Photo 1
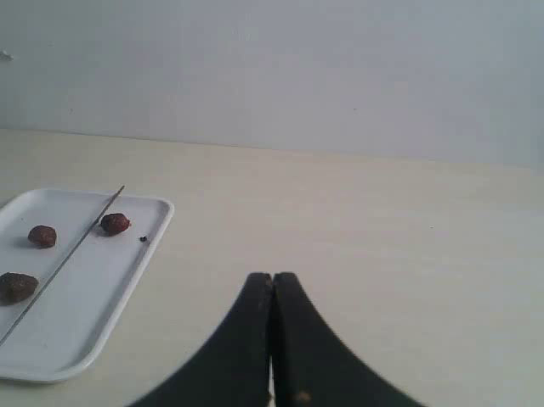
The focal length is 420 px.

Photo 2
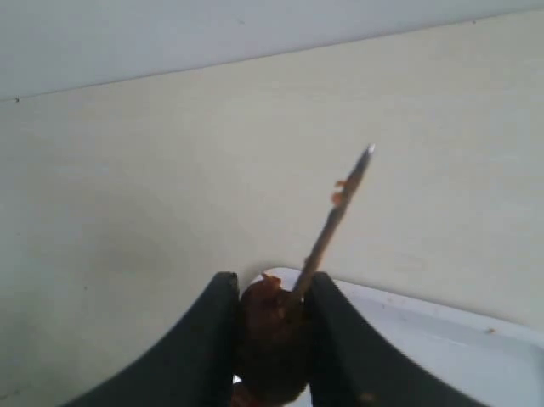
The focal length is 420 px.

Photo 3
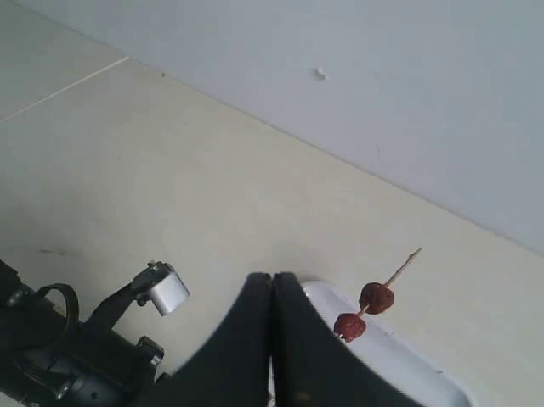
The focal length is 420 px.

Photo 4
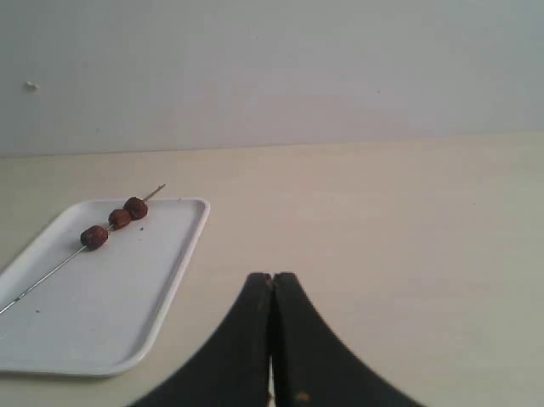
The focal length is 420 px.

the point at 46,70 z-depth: 67.1 centimeters
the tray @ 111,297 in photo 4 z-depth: 40.4 centimeters
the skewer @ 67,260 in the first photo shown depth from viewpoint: 43.1 centimeters
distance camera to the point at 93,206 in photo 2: 44.6 centimeters
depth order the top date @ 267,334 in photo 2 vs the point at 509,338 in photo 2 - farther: the point at 509,338 in photo 2
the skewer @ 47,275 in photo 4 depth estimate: 43.8 centimeters
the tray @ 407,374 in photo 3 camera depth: 37.5 centimeters
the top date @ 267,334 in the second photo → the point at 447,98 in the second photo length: 21.3 centimeters
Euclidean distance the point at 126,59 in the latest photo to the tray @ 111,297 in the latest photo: 39.2 centimeters
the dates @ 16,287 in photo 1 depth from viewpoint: 37.1 centimeters
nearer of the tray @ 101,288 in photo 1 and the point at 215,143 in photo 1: the tray @ 101,288 in photo 1
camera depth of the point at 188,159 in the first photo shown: 65.0 centimeters
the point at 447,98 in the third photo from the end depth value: 25.9 centimeters
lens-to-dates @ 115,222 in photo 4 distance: 50.0 centimeters
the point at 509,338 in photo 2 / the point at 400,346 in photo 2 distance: 5.3 centimeters
